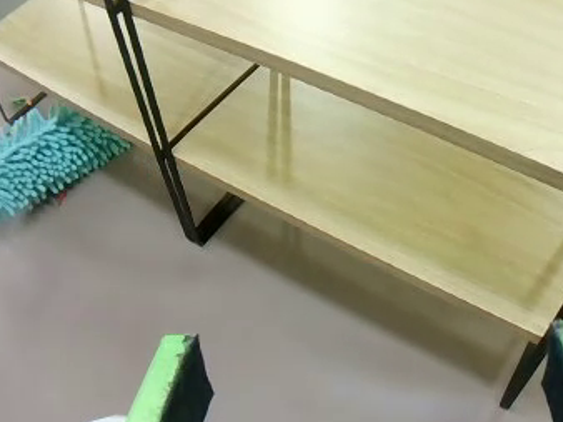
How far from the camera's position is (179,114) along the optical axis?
63.7cm

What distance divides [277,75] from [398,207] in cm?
22.2

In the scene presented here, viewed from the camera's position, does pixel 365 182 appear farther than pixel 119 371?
No

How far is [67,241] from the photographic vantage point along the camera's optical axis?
0.746m

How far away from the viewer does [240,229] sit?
0.737m

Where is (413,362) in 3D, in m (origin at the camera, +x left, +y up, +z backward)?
(-0.136, -0.161, -0.612)

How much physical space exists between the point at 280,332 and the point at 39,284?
0.309 meters

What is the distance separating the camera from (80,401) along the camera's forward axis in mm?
617

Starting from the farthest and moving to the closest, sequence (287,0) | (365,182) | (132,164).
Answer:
(132,164) → (365,182) → (287,0)

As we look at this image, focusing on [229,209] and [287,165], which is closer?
[287,165]

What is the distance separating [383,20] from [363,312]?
348 millimetres

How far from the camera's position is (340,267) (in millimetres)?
692

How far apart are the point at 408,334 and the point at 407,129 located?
221 mm

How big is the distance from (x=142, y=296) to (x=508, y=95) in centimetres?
48.5

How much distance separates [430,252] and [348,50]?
0.201 metres

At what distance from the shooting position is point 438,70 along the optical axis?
1.228 ft

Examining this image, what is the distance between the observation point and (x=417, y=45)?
1.284 feet

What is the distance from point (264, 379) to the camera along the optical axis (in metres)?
0.619

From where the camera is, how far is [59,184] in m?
0.763

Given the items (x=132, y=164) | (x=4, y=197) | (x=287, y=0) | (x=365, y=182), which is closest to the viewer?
(x=287, y=0)

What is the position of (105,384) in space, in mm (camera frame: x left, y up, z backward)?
(195, -189, -626)

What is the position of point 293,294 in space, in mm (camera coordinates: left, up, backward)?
(-13, -94, -676)

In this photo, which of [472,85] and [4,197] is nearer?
[472,85]
